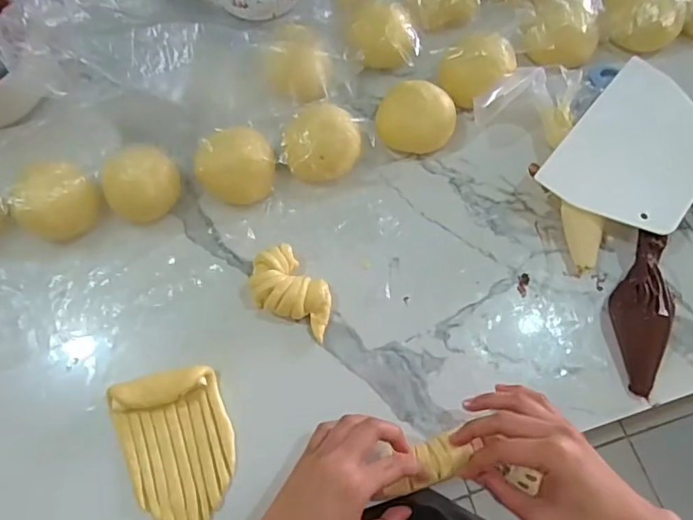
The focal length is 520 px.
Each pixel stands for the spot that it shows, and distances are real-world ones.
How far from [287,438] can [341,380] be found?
6.4cm

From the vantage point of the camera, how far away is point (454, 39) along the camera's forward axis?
53.0 cm

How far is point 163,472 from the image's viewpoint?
0.410 meters

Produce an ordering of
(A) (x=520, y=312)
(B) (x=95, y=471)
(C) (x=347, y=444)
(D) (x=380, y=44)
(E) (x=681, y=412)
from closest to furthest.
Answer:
1. (C) (x=347, y=444)
2. (B) (x=95, y=471)
3. (A) (x=520, y=312)
4. (D) (x=380, y=44)
5. (E) (x=681, y=412)

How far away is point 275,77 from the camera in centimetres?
49.2

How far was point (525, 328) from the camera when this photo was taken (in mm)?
461

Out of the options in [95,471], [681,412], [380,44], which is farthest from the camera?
[681,412]

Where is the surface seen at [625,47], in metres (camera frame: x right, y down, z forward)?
(0.298, -0.227, 0.566)

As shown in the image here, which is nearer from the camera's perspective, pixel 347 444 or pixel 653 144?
pixel 347 444

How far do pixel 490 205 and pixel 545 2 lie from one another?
0.218 metres

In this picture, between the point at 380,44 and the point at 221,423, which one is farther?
the point at 380,44

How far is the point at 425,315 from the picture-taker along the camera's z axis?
46.5 cm

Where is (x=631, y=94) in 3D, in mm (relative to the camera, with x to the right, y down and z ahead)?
(271, -157, 503)

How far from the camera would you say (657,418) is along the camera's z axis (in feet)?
3.979

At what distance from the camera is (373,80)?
54.3 centimetres

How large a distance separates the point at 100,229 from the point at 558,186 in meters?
0.421

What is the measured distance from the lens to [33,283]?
0.448 meters

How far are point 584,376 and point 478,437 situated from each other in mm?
126

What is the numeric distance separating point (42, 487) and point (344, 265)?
0.306m

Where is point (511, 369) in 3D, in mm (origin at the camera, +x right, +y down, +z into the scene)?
(140, 93, 449)

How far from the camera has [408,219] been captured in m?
0.495

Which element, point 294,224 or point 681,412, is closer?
point 294,224

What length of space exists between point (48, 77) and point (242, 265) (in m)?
0.222
